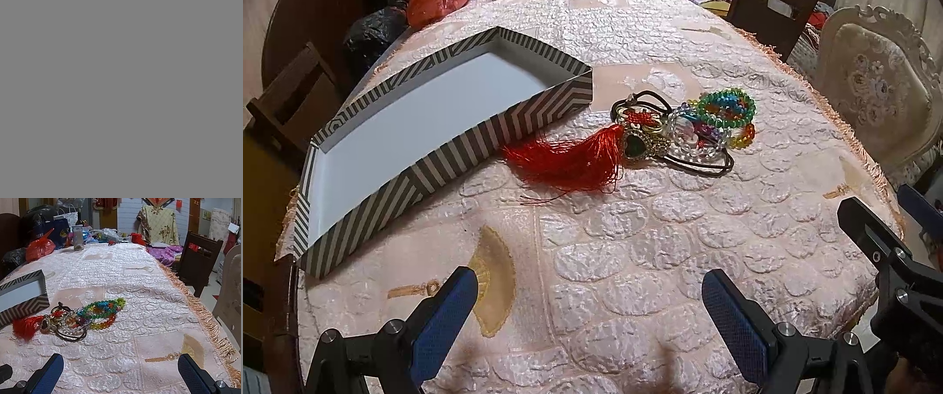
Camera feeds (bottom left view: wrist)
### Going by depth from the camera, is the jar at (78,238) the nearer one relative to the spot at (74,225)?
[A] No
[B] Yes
B

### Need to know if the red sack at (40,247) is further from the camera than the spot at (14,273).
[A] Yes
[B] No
A

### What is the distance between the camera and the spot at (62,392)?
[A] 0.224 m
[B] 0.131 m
B

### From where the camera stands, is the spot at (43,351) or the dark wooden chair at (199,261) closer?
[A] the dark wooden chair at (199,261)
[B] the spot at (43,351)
B

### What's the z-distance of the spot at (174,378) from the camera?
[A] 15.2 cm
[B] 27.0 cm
A

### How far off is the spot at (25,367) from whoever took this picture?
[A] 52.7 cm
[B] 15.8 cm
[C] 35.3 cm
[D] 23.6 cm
B

